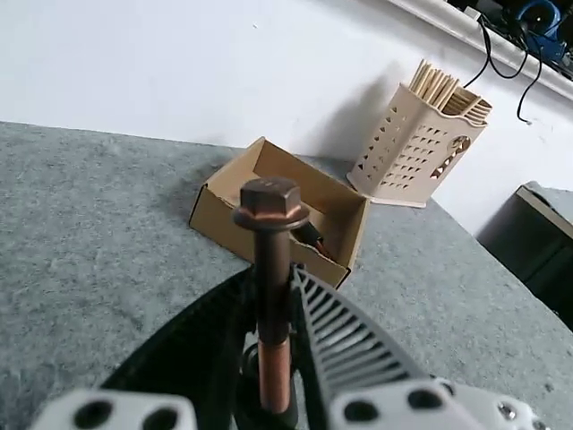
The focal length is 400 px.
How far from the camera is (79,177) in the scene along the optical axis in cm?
37.2

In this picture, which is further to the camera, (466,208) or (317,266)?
(466,208)

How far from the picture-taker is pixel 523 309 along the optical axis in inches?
20.79

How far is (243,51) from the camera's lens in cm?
45.9

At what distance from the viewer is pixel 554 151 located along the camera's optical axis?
1.02 meters

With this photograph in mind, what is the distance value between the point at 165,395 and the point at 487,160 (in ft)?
3.07

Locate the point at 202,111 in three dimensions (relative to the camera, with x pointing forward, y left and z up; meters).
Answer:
(0.485, 0.100, 0.123)

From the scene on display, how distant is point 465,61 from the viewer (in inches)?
25.49

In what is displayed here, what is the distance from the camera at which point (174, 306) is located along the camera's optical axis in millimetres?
307

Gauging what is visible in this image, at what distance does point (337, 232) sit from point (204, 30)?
266 millimetres

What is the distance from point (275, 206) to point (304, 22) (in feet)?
1.39

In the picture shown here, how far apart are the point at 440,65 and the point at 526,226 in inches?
27.04

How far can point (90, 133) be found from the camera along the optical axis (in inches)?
17.00

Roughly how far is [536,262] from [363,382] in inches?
47.51

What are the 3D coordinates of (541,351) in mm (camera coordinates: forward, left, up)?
(465, -292, -158)

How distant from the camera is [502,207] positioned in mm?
1106

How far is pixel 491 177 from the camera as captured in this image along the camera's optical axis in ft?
3.12

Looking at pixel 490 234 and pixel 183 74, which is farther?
pixel 490 234

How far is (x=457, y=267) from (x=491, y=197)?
0.57 metres

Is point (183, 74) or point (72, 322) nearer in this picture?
point (72, 322)

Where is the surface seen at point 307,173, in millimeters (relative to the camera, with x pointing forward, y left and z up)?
(488, -25, 49)

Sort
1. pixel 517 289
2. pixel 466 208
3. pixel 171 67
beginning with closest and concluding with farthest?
pixel 171 67 → pixel 517 289 → pixel 466 208

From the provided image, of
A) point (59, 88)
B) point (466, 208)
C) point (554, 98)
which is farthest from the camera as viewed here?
point (466, 208)
